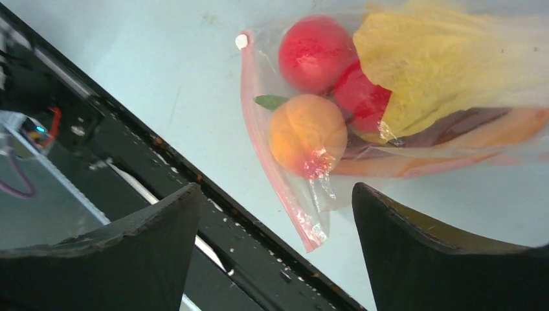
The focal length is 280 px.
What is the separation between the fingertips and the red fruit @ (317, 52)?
Close to 6.3 inches.
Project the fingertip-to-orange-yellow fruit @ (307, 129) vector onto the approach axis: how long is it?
Roughly 3.6 inches ahead of the tips.
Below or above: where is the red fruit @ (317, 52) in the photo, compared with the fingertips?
The red fruit @ (317, 52) appears above the fingertips in the photo.
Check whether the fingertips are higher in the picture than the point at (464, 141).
No.
